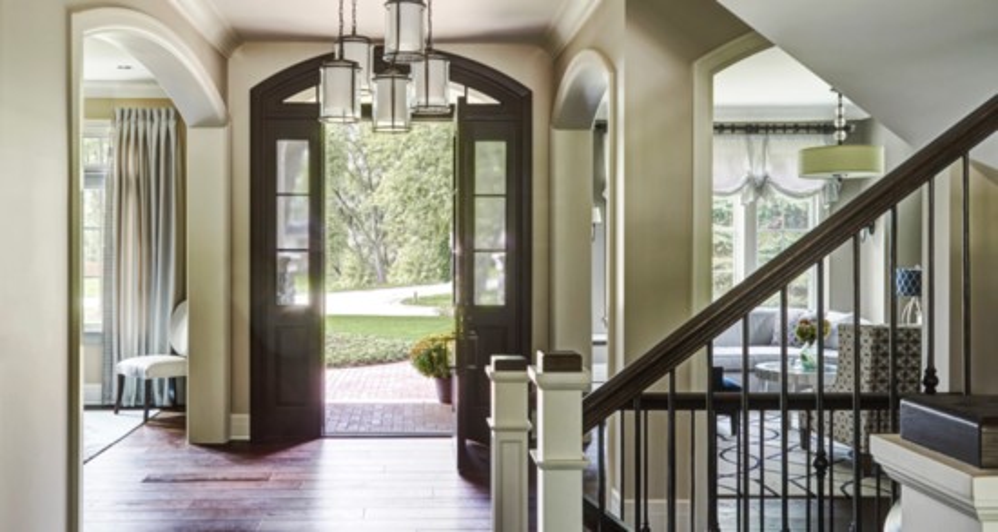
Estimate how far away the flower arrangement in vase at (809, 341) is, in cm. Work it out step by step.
Edge pixels: (824, 318), (804, 369)
Real span ≈ 40.5 cm
Apparent span = √((824 − 804)² + (369 − 318)²) = 55 px
Focal length ≈ 880 px
Distance from the camera = focal length × real span / apparent span = 880 × 40.5 / 55 = 648.0 cm
